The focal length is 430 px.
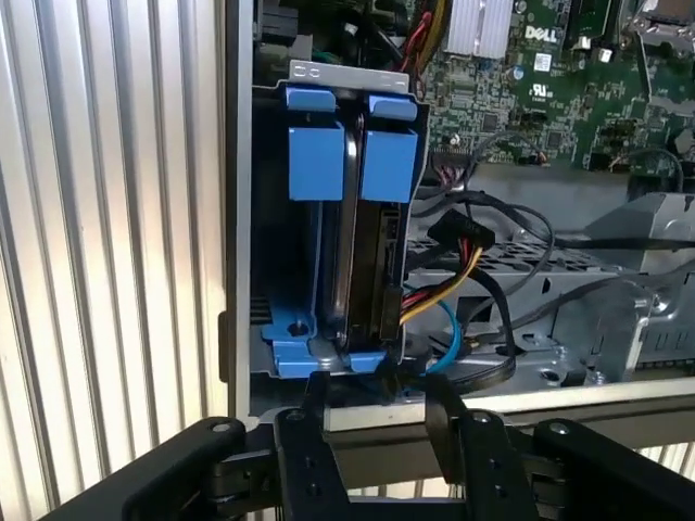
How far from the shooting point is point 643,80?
1.006 ft

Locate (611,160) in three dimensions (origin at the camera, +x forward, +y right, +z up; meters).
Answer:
(0.337, 0.209, 0.084)

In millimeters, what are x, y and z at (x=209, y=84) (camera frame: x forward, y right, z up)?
(289, -95, 123)

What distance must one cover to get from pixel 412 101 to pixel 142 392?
0.307m

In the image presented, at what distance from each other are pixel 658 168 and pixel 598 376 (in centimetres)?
23.2

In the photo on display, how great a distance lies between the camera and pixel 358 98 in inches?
6.39

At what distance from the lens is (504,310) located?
25.2 cm

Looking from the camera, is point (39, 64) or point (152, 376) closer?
point (39, 64)

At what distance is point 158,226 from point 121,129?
0.068 meters

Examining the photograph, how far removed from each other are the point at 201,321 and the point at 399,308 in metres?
0.208

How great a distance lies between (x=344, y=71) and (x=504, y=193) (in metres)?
0.234

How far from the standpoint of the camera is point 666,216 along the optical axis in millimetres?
275

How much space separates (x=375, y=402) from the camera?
181 millimetres

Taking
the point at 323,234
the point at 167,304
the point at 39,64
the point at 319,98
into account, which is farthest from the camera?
the point at 167,304

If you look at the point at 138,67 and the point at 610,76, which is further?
the point at 610,76

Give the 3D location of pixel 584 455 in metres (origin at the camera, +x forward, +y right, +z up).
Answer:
(0.097, 0.054, -0.043)

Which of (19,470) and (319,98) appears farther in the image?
(19,470)

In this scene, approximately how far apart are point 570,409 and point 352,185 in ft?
0.503

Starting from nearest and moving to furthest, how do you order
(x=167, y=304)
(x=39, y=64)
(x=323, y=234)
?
1. (x=323, y=234)
2. (x=39, y=64)
3. (x=167, y=304)

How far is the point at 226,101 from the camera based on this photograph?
0.449 ft

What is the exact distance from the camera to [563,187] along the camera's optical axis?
0.359 m

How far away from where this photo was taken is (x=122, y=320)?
0.321 m

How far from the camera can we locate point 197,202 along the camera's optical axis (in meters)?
0.309
